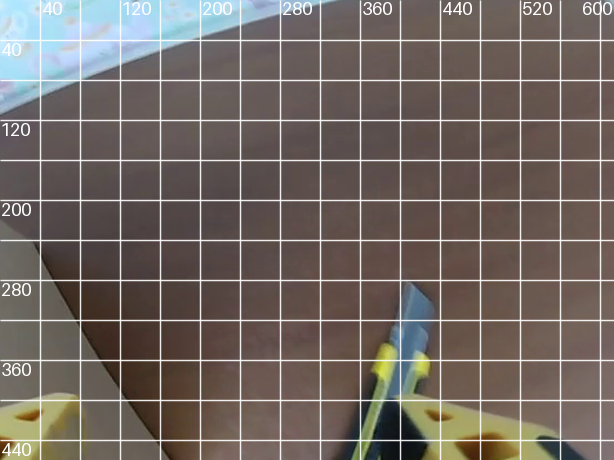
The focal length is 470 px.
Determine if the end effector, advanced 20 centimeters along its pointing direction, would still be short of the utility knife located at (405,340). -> No.
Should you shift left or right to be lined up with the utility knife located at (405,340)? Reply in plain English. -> The utility knife located at (405,340) is positioned to the gripper's right.
